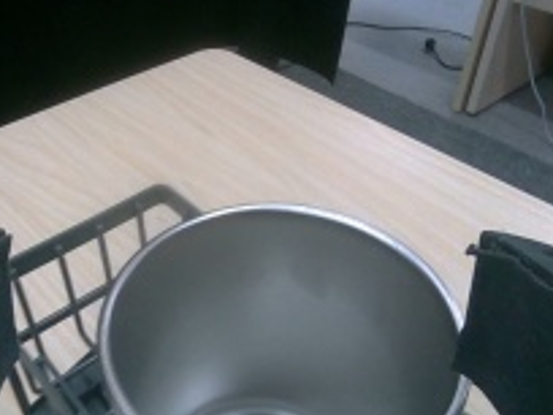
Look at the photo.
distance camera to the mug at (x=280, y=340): 7.8 inches
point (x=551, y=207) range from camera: 16.8 inches
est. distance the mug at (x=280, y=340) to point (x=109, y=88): 15.6 inches
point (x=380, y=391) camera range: 7.3 inches
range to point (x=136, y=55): 44.1 inches
